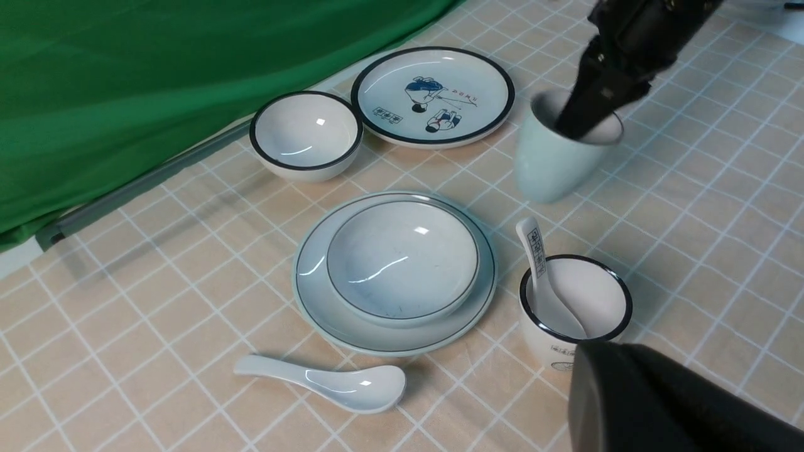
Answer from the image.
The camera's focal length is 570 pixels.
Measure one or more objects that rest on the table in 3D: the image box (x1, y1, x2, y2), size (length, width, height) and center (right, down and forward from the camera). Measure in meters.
1. light blue plate: [293, 191, 498, 357]; [0.172, 0.153, 0.017]; [-0.013, 0.048, 0.500] m

